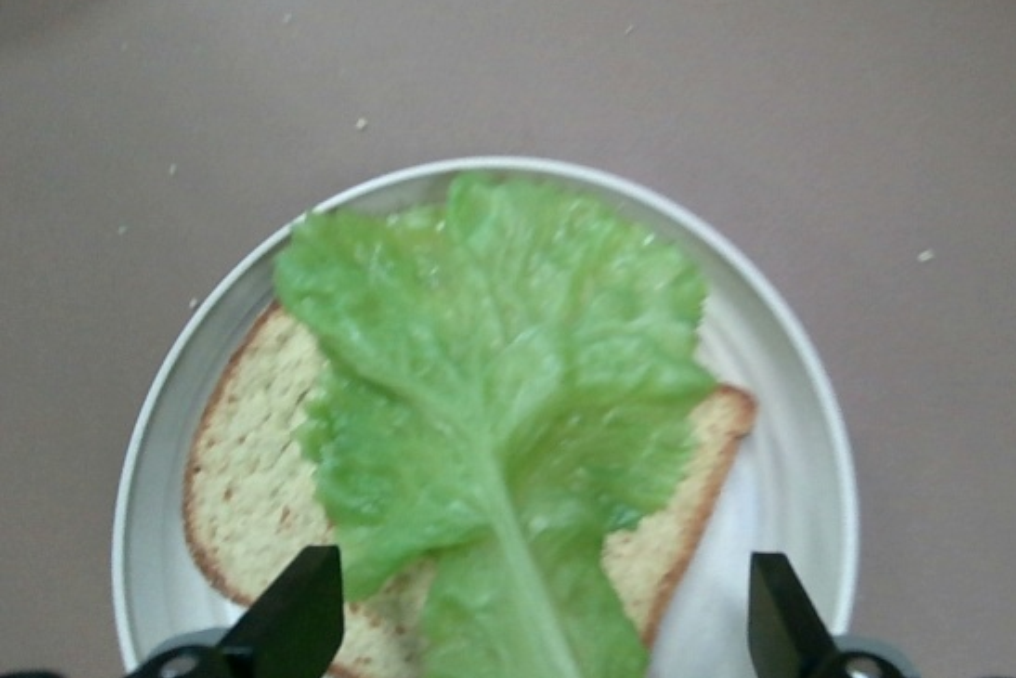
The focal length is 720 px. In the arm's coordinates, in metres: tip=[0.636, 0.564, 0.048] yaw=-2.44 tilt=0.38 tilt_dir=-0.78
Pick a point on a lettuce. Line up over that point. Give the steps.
Lettuce: at (504, 437)
Going straight down, the gripper lands at: (553, 567)
Offset right in the picture ≈ -0.012 m
Offset up in the picture ≈ 0.030 m
Picture right, in the arm's axes = (cos(yaw), sin(yaw)) = (cos(-2.44), sin(-2.44)) = (-0.764, -0.645)
Picture up, in the arm's axes = (-sin(yaw), cos(yaw)) = (0.645, -0.764)
Move = offset right * picture right + offset up * picture up = -0.012 * (-0.764, -0.645) + 0.030 * (0.645, -0.764) = (0.029, -0.015) m
Target = tip + move = (0.636, 0.564) + (0.029, -0.015) = (0.665, 0.549) m
Length of the move = sqrt(0.029^2 + (-0.015)^2) = 0.033 m
Lined up before the move (within 0.02 m)? 0.033 >= 0.02, so no
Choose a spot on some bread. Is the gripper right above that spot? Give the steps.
Bread: at (253, 470)
Going straight down, the gripper lands at: (553, 567)
Offset right in the picture ≈ -0.084 m
Offset up in the picture ≈ 0.024 m
Picture right, in the arm's axes = (cos(yaw), sin(yaw)) = (cos(-2.44), sin(-2.44)) = (-0.764, -0.645)
Picture up, in the arm's axes = (-sin(yaw), cos(yaw)) = (0.645, -0.764)
Move = offset right * picture right + offset up * picture up = -0.084 * (-0.764, -0.645) + 0.024 * (0.645, -0.764) = (0.080, 0.036) m
Target = tip + move = (0.636, 0.564) + (0.080, 0.036) = (0.716, 0.600) m
Length of the move = sqrt(0.080^2 + 0.036^2) = 0.088 m
Lined up (within 0.02 m)? 0.088 >= 0.02, so no
